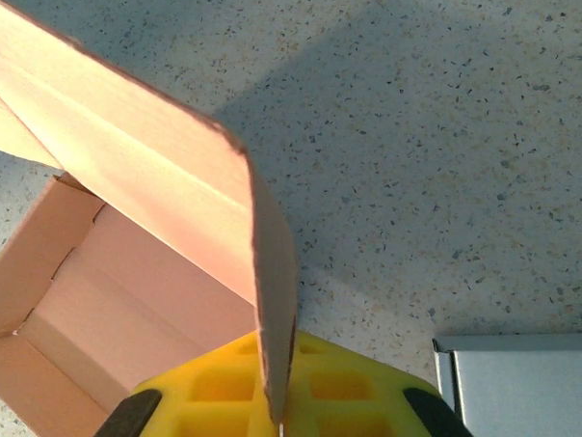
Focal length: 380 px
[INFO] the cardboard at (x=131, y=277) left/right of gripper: left
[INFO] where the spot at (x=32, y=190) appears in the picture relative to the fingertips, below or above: above
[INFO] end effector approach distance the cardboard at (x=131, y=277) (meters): 0.12
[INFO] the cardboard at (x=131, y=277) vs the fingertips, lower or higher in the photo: higher
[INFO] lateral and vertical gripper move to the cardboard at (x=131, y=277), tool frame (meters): left by 0.09 and down by 0.06
